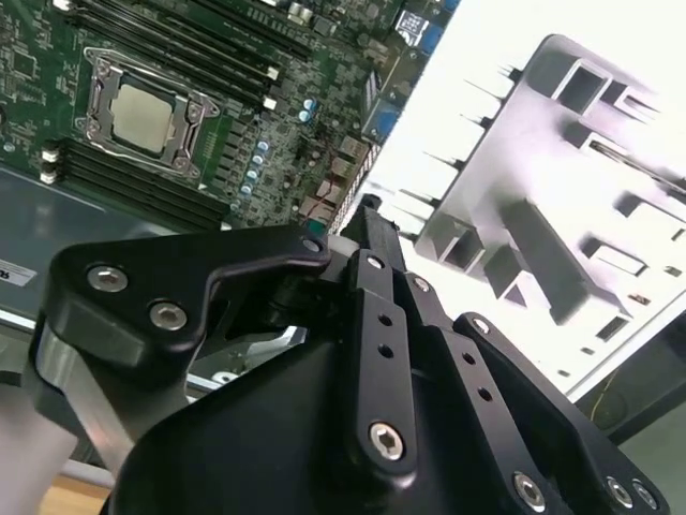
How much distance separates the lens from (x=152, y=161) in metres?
0.345

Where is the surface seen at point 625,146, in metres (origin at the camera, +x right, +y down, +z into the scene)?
(0.230, -0.087, 0.341)

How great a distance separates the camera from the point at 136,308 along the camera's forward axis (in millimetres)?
71

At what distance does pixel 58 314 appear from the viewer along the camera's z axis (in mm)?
70

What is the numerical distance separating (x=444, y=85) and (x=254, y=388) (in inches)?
5.64

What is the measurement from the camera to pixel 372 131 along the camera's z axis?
0.220 metres

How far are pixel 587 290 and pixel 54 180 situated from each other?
40.7 centimetres

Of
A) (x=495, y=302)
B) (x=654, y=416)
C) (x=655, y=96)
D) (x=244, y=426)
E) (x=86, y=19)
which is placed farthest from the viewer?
(x=654, y=416)

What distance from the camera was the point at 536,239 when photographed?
334mm

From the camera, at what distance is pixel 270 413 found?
6.9 cm

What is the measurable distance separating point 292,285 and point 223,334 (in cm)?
2.1

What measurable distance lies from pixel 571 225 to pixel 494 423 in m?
0.357

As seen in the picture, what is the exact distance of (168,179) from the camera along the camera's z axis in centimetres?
35.7

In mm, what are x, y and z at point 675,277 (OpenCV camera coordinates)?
(331, 23, 415)

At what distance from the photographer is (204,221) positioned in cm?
37.5

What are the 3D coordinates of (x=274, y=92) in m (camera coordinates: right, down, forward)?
(-0.047, -0.115, 0.301)

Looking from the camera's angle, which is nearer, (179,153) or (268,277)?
(268,277)

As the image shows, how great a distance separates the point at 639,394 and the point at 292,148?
1.930 m

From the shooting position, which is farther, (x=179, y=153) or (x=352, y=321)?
(x=179, y=153)

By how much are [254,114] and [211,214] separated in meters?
0.097

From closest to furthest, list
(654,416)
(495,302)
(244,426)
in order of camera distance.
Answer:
(244,426) < (495,302) < (654,416)

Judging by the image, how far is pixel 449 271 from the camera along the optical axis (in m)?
0.417

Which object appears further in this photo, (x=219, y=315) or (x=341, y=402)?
(x=219, y=315)
